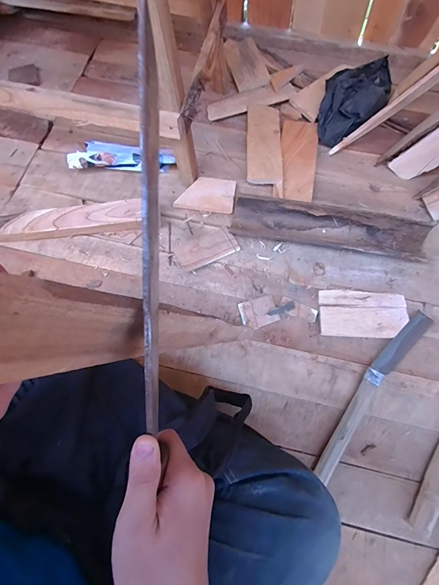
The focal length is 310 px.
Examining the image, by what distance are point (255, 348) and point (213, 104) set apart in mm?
689

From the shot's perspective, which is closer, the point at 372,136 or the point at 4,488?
the point at 4,488

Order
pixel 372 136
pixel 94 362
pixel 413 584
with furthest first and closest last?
pixel 372 136 → pixel 413 584 → pixel 94 362

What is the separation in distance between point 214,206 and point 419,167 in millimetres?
511

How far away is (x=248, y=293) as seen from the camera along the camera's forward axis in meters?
0.677

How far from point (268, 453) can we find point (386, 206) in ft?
2.134

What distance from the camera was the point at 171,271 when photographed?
70.5 cm

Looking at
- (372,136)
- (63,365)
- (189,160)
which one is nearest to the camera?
(63,365)

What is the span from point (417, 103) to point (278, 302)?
0.765 meters

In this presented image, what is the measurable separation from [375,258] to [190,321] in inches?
22.13

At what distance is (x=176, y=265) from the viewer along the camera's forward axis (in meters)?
0.712

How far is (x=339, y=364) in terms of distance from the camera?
621 mm

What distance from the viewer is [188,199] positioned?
2.442ft

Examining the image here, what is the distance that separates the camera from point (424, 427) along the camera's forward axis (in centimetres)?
58.0

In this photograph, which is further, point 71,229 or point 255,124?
point 255,124

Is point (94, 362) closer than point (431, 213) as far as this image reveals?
Yes

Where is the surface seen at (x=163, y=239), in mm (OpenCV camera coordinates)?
(-129, -123, 728)

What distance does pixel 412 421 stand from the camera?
58.3 centimetres

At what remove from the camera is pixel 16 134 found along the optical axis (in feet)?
2.733

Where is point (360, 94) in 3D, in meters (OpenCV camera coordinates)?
(0.350, -0.490, 0.778)

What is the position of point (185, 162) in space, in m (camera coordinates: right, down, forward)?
(-0.077, -0.293, 0.707)

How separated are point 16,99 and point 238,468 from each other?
0.787 m

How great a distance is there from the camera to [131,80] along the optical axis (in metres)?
0.901
